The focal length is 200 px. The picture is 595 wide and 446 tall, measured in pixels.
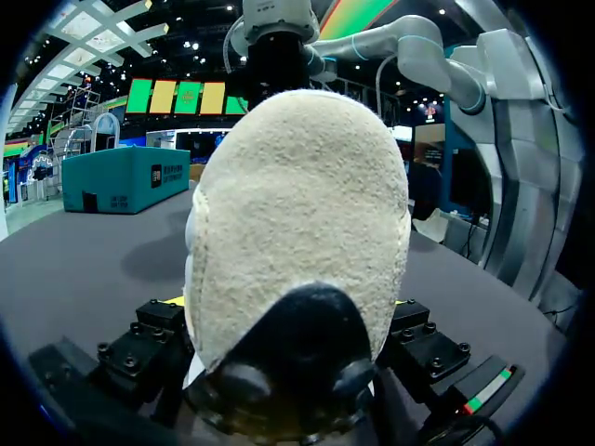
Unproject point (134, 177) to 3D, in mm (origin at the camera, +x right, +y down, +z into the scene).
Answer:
(-313, -89, 294)

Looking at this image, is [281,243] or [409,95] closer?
[281,243]

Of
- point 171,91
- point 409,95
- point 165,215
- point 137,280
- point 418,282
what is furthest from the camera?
point 171,91

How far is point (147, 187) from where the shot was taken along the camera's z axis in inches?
13.83

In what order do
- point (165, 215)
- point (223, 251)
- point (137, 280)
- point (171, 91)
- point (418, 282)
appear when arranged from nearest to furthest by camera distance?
point (223, 251), point (137, 280), point (418, 282), point (165, 215), point (171, 91)

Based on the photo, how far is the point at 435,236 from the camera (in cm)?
161.0

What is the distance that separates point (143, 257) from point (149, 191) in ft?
0.88

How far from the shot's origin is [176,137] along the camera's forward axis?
3797mm

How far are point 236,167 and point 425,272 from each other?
0.25m

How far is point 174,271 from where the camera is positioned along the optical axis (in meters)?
0.16

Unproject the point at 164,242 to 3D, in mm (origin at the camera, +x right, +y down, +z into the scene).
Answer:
(-168, 27, 221)

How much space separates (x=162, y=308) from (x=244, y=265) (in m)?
0.05

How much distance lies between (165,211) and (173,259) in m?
0.23

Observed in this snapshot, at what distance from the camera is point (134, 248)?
189 millimetres

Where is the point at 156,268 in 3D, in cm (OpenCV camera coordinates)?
(-13.7, 4.7, 16.3)

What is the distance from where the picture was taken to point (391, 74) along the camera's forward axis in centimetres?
303.0

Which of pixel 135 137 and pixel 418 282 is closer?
pixel 418 282

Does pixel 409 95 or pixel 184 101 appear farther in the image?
pixel 184 101

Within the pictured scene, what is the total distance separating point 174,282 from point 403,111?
14.025 feet

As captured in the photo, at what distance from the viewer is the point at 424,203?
301.0cm

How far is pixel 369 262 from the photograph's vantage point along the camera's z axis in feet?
0.16

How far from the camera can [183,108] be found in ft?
11.96
